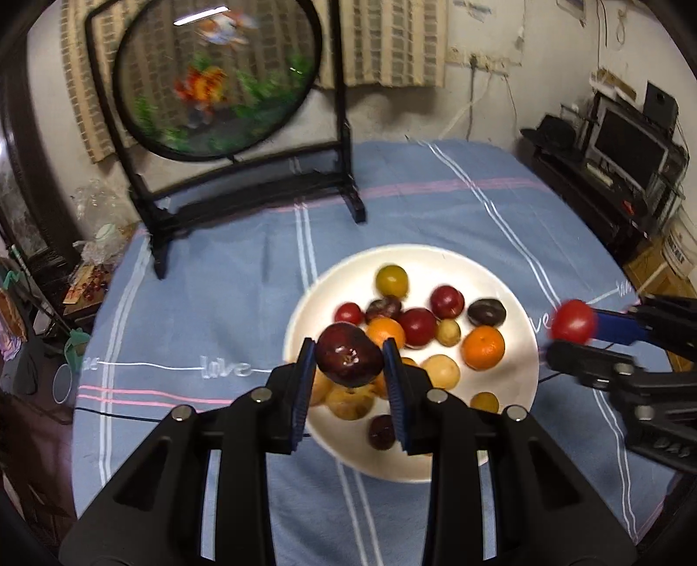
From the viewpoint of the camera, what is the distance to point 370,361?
0.352 feet

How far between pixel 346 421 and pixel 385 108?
1063mm

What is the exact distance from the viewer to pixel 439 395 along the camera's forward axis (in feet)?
0.256

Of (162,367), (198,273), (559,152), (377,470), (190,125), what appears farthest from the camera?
(559,152)

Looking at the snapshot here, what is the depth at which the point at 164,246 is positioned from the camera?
0.376 meters

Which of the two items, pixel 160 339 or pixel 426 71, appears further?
pixel 426 71

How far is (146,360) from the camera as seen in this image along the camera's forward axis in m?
0.258

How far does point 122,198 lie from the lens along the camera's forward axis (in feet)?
2.859

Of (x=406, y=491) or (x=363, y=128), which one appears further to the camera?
(x=363, y=128)

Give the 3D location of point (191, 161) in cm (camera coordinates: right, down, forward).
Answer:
(-22.9, -17.6, 31.4)

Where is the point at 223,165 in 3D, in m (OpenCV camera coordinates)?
(-0.189, -0.176, 0.346)

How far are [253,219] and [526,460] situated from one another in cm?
45.3

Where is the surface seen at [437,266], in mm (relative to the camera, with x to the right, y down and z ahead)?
(107, -19, 311)

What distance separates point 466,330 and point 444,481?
0.820 feet

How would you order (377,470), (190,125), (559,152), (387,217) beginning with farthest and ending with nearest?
(559,152) → (387,217) → (190,125) → (377,470)

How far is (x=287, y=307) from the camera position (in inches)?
12.11

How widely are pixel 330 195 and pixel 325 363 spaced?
396mm

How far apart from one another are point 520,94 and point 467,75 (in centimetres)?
31.9

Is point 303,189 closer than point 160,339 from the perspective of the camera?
No

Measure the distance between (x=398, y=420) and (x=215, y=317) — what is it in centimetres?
28.7

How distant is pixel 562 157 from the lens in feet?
2.433

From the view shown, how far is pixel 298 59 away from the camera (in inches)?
10.09

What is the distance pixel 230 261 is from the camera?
1.180ft
